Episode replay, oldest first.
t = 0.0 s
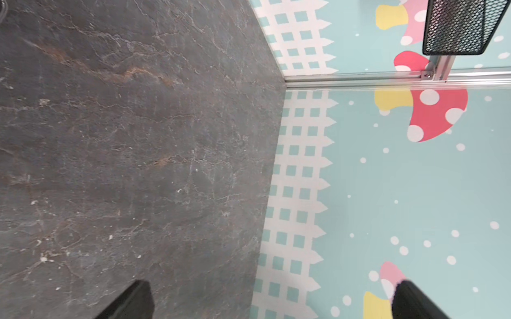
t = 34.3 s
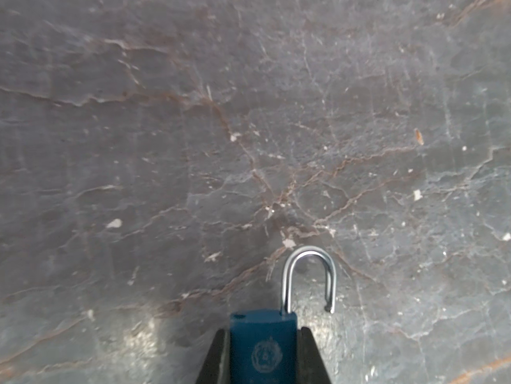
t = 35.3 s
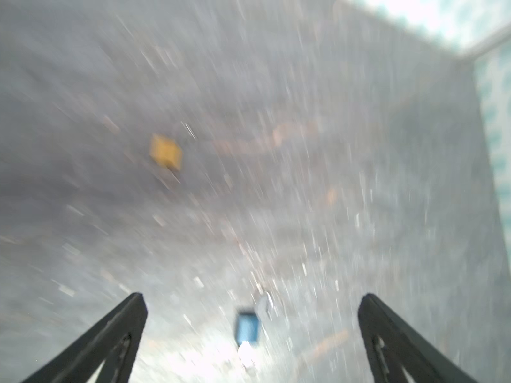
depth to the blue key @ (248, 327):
25 cm
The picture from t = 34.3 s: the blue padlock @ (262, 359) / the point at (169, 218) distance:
6 cm
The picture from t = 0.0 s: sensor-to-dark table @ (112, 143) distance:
30 cm
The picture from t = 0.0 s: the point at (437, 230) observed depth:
62 cm
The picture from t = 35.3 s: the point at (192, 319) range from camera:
23 cm
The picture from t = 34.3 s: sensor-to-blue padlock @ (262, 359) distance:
9 cm
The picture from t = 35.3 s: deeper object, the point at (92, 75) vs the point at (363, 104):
The point at (363, 104)
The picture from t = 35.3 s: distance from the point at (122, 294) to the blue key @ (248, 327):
14 cm
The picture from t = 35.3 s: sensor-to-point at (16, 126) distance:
20 cm
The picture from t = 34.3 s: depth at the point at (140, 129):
11 cm
